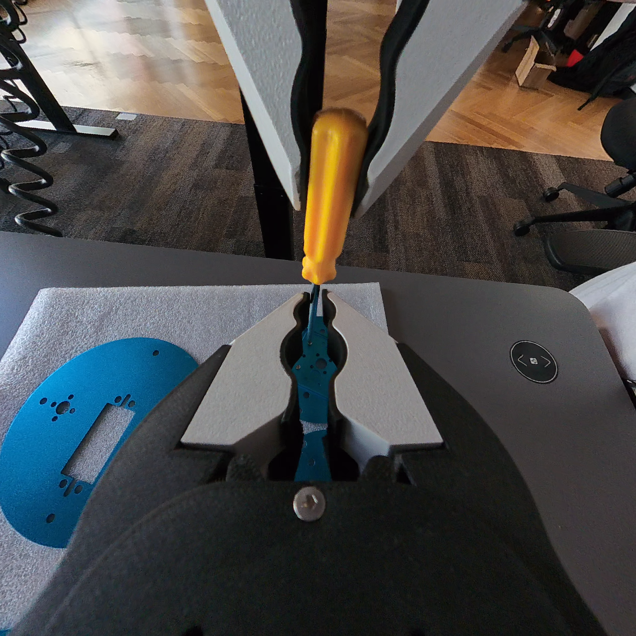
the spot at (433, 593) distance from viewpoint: 0.040 meters.
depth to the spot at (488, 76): 2.231 meters.
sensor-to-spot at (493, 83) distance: 2.168 meters.
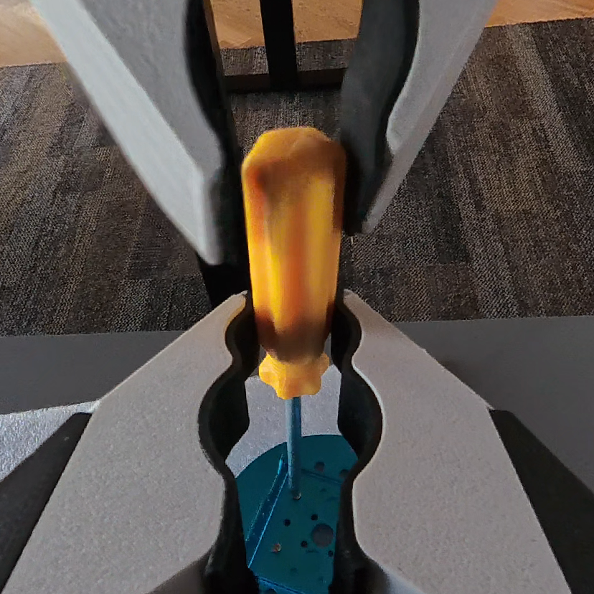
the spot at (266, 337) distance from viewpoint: 0.124 meters.
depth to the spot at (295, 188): 0.095 meters.
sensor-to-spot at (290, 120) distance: 1.643 meters.
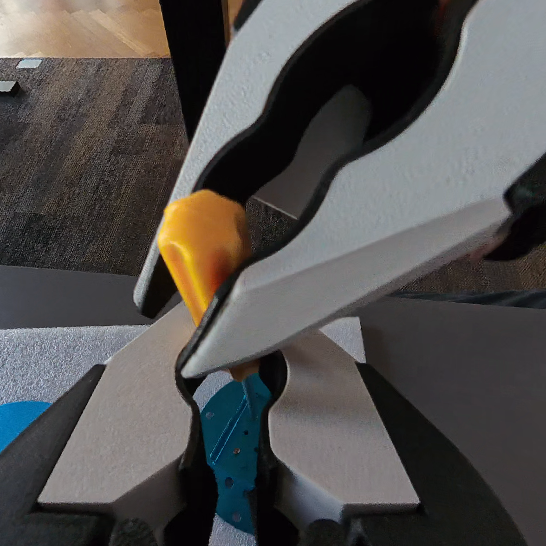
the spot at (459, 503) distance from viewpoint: 0.062 meters.
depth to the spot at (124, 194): 1.316 meters.
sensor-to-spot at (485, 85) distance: 0.067 meters.
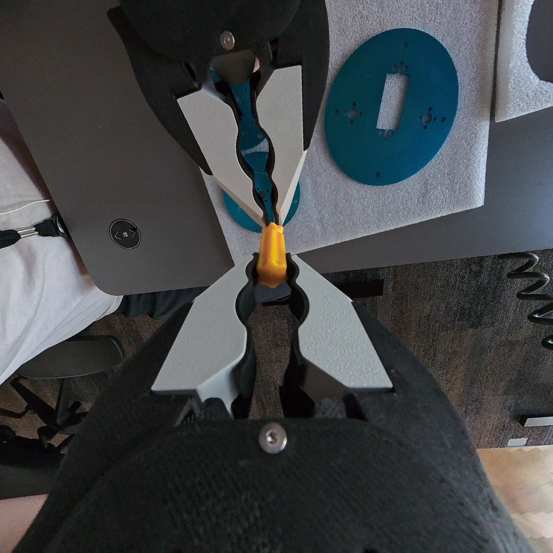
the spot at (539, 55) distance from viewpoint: 0.201 meters.
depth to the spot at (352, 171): 0.235 meters.
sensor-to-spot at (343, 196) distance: 0.247 meters.
